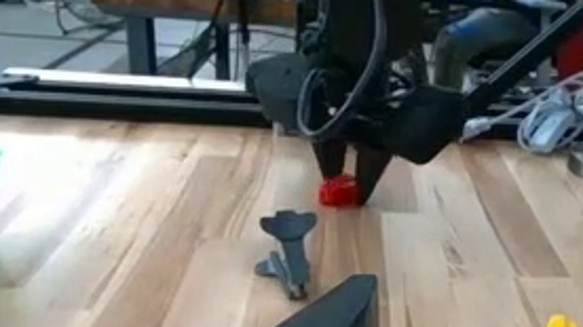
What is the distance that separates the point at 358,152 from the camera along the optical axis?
1.769 feet

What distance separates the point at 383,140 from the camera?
498 mm

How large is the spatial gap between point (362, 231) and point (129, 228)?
0.168 m

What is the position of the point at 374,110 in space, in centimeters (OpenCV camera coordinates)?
(6.0, -3.7, 48.7)

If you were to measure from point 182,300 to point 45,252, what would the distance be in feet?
0.384

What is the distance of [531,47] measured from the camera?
69.4 centimetres

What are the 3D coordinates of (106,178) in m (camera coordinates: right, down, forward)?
(-0.149, 0.014, 0.621)

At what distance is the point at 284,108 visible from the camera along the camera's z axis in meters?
0.494

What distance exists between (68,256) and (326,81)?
0.680ft

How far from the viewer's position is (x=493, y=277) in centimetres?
45.4

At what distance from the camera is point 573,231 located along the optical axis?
519 mm

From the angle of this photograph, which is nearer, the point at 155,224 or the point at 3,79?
the point at 155,224

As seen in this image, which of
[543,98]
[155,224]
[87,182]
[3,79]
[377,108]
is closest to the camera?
[377,108]

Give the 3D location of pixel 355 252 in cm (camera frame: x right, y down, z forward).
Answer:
(4.7, 6.4, 49.2)

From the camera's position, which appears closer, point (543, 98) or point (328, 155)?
point (328, 155)

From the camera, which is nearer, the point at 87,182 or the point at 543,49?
the point at 87,182

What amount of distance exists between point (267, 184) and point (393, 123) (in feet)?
0.522

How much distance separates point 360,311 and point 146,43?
4.599 feet

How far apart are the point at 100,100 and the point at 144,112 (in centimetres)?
5.3

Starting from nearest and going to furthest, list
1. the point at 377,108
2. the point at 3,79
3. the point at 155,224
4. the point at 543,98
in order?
the point at 377,108 → the point at 155,224 → the point at 543,98 → the point at 3,79

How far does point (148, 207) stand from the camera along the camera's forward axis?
0.566m

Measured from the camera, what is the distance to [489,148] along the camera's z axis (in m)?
0.689

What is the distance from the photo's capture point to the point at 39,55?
3.663 metres
